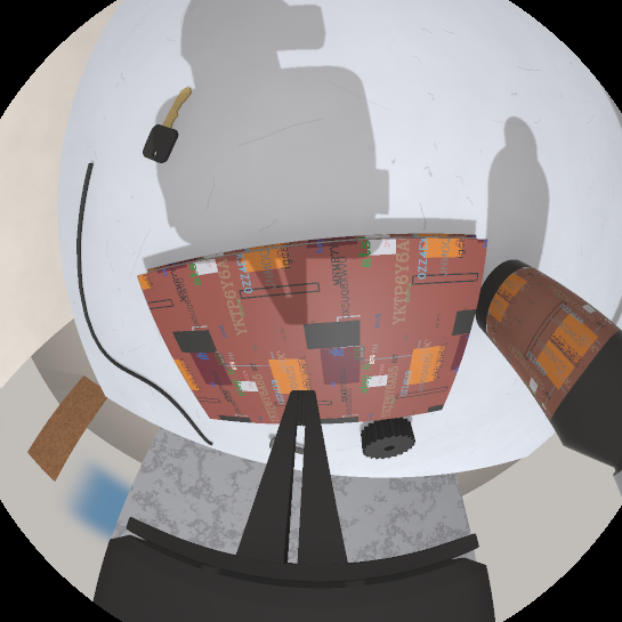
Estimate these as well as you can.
Report the point-to-point distance between the key @ <164, 132> and the gear @ <387, 436>. A rough figure will do.
0.28 meters
Report the point-to-point distance between the book @ <322, 324> and the bottle @ <541, 355>. A rough figure will do.
0.12 meters
Report the point-to-point distance between the surface at <63, 292> and the surface at <215, 406>. A rough figure will do.
0.47 meters
Report the point-to-point distance between the surface at <550, 216> and the surface at <192, 457>. A rough figure will do.
0.74 meters
Report the point-to-point distance between the surface at <218, 279> and the surface at <258, 136>. A rough figure will do.
0.08 meters
What distance is the key @ <164, 132> from the camera at? A rough figure will do.
0.08 meters
Which one is deeper in the image, the surface at <218, 279> or the surface at <215, 406>?
the surface at <215, 406>
